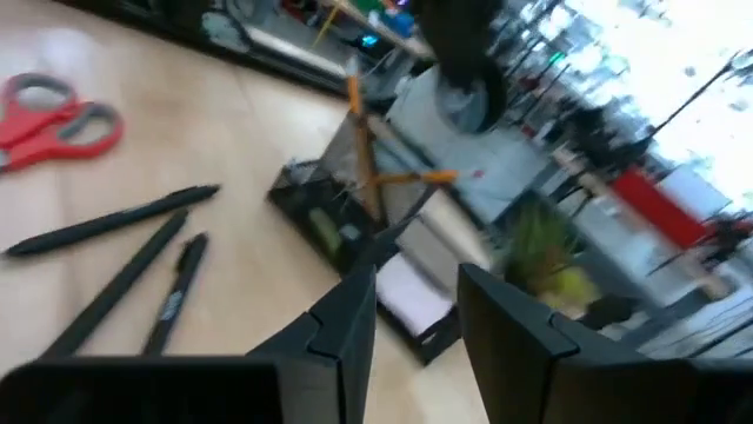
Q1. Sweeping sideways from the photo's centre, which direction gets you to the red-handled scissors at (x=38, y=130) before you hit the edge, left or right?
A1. left

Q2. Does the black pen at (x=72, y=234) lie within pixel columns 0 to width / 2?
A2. yes

